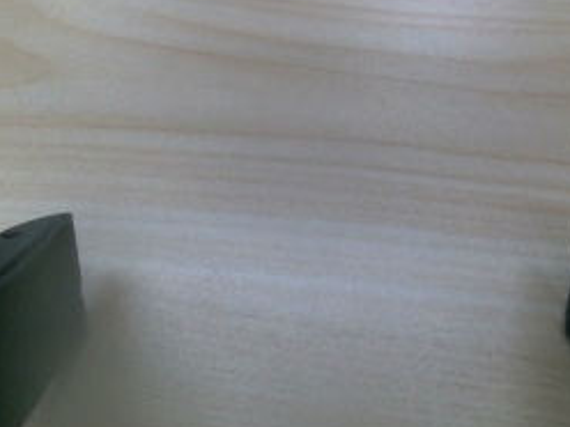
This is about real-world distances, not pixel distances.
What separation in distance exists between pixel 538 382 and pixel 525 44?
0.084m

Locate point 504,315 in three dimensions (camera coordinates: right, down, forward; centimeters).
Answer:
(4.3, 2.0, 9.9)

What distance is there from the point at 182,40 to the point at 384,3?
55mm

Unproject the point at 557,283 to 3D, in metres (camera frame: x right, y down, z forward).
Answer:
(0.055, 0.014, 0.102)

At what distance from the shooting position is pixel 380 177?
0.112m

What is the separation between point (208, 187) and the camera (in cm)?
11.0

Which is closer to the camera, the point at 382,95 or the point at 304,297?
the point at 304,297

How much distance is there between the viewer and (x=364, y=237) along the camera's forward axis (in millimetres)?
106

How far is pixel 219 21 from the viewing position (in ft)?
0.429

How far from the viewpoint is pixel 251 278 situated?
102 millimetres

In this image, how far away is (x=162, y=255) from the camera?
0.340 feet

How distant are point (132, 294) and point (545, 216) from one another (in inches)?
3.49

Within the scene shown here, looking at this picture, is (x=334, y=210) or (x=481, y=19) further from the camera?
(x=481, y=19)

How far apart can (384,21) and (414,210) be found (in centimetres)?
5.5

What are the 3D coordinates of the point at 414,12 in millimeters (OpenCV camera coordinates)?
(35, -54, 132)

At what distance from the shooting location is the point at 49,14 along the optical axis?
0.132 m

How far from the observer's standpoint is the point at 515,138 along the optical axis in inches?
4.57

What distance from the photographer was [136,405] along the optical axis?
0.091 m

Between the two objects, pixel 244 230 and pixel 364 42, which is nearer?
pixel 244 230

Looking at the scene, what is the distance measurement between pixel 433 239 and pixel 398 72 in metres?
0.045
